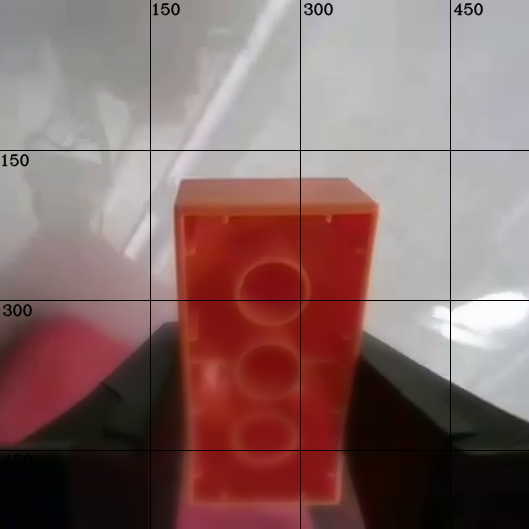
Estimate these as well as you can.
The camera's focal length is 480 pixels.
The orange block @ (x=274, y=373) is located 2.7 cm from the end effector's fingertips.
